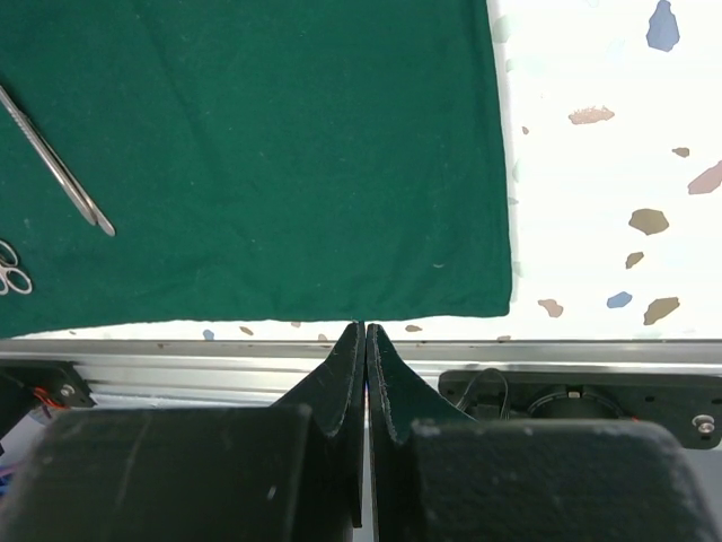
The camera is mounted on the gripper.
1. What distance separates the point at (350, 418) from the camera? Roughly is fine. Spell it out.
seven centimetres
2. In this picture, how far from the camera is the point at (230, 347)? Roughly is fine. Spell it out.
forty centimetres
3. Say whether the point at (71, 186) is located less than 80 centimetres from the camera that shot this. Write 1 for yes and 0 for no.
1
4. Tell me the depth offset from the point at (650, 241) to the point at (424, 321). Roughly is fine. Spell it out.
eight centimetres
